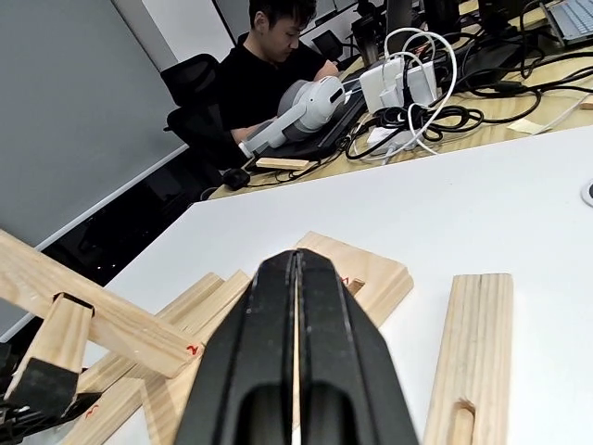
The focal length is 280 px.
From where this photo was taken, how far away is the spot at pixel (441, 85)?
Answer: 0.549 meters
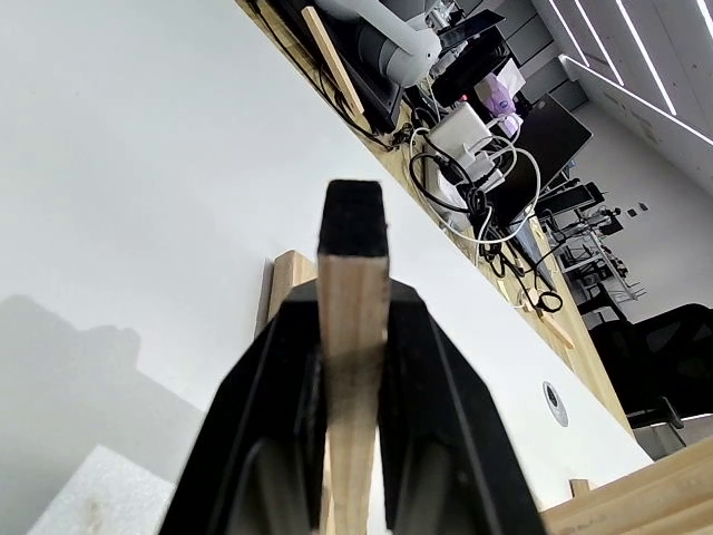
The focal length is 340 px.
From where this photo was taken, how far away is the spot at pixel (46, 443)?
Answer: 0.111 meters
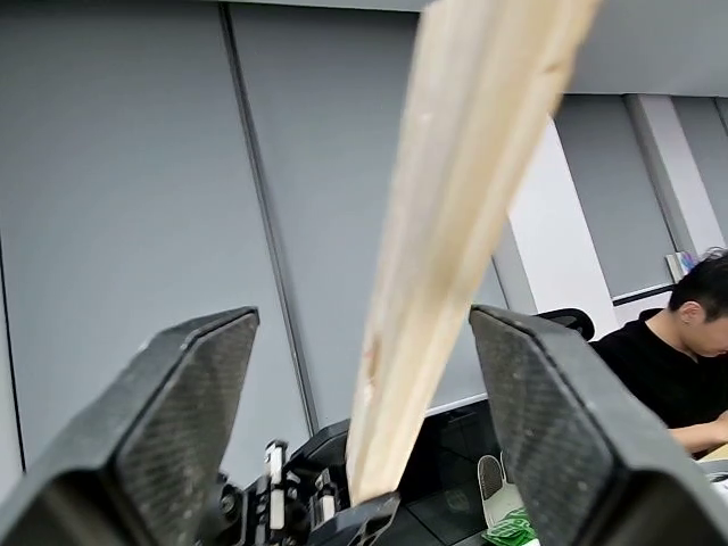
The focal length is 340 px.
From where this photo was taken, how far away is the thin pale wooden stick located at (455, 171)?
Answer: 0.065 meters
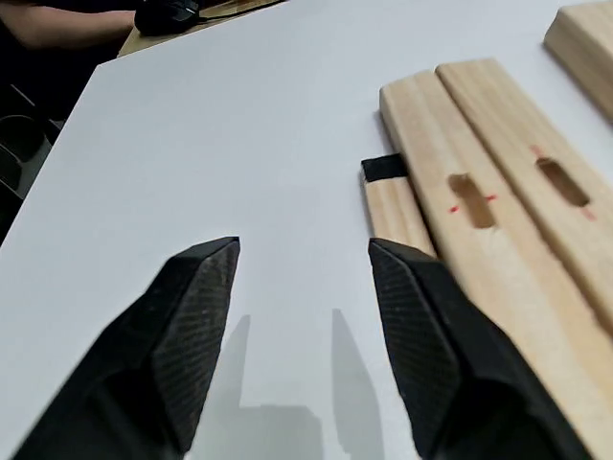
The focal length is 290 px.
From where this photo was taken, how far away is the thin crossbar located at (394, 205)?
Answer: 0.165 meters
